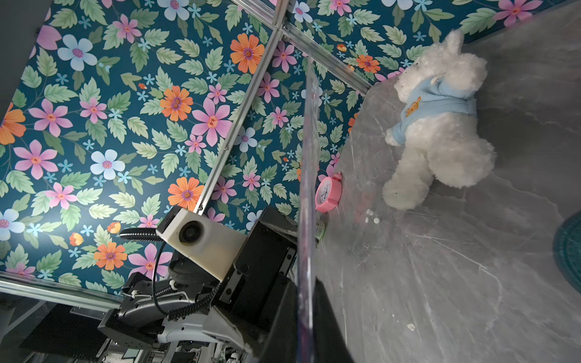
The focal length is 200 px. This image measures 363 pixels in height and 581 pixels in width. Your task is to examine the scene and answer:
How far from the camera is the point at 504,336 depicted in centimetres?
23.3

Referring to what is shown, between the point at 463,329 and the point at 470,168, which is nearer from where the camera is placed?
the point at 470,168

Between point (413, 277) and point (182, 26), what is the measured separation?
870mm

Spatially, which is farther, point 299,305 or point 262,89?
point 262,89

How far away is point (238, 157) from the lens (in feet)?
2.44

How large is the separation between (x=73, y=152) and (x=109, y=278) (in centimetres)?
40.1

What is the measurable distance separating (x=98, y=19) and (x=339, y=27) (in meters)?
0.70

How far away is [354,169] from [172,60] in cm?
66.1

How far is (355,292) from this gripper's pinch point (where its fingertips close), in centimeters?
42.7

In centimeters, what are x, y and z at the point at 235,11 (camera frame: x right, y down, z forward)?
(-21.1, -50.2, 66.1)

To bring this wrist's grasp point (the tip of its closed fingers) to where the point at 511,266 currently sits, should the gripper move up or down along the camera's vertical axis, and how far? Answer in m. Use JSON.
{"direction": "down", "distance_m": 0.054}

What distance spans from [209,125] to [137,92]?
0.22m

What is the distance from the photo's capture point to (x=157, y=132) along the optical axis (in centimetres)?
66.2

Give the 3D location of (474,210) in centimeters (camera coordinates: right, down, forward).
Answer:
(26.4, 4.9, 30.9)

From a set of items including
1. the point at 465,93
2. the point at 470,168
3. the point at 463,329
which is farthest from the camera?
the point at 465,93

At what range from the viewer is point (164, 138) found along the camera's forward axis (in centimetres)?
67.0

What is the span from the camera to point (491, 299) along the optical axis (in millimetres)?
255

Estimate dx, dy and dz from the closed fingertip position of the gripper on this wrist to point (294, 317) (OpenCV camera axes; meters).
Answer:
(-0.003, -0.004, -0.023)

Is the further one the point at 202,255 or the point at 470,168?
the point at 470,168

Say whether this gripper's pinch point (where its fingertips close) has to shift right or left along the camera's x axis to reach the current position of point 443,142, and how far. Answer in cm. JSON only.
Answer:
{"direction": "right", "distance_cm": 18.4}

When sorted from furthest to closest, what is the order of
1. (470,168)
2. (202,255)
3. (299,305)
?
1. (470,168)
2. (202,255)
3. (299,305)

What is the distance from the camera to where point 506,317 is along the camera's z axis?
0.778ft

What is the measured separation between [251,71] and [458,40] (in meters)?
0.58

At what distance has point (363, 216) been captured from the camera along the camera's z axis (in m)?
0.53

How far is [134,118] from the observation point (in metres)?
0.64

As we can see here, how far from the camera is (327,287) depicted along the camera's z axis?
0.55 metres

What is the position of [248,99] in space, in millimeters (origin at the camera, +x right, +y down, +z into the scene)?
(-173, -245, 685)
